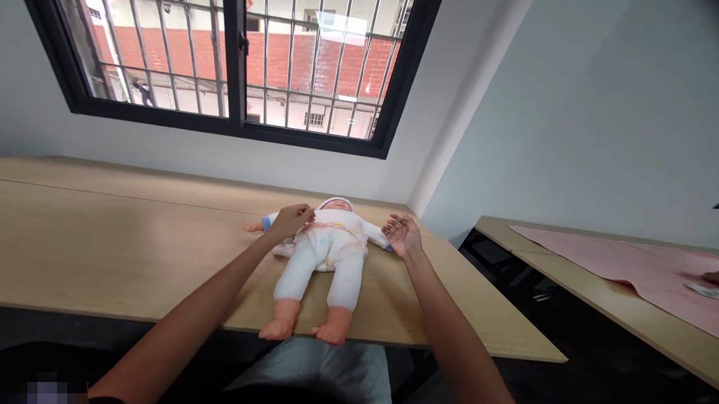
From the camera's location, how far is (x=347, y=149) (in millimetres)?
889

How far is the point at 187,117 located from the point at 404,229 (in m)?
1.070

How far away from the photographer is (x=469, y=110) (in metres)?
0.698

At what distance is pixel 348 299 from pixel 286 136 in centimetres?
87.8

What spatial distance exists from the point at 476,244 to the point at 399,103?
104.4 cm

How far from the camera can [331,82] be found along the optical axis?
3615mm

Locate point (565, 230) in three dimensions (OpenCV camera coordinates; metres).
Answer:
(1.181, 0.219, 1.192)

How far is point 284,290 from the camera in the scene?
302mm

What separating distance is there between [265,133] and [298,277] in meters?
0.852

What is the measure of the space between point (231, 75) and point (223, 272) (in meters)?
0.992

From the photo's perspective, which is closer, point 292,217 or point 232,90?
point 292,217

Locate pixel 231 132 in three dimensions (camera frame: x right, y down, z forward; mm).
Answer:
(-574, -413, 805)

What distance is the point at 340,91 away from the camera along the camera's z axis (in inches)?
161.16

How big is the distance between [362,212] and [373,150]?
39.1 centimetres

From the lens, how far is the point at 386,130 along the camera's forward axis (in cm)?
85.0

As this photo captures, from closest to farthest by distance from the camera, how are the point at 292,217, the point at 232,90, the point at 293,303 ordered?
1. the point at 293,303
2. the point at 292,217
3. the point at 232,90

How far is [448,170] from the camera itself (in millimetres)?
771

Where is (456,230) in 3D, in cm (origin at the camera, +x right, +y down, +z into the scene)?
(45.4, 17.9, 93.6)

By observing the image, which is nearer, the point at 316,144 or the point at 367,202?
the point at 316,144

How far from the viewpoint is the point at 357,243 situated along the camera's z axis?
41.0 centimetres

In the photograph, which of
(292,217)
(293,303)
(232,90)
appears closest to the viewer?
(293,303)

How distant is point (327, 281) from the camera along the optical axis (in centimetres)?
39.2

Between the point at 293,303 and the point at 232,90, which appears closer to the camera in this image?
the point at 293,303
